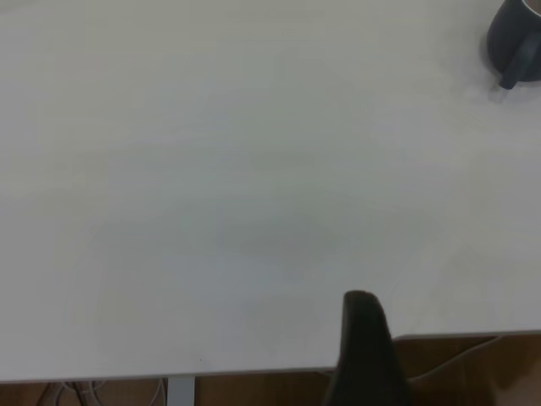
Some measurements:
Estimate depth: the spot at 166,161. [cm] around 53.6 centimetres
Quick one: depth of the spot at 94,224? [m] around 0.509 metres
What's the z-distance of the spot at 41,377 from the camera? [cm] around 45.3 centimetres
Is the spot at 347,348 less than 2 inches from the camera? no
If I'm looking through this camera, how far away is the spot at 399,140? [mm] around 541 millimetres
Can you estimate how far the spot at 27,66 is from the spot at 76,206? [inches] around 7.6 inches
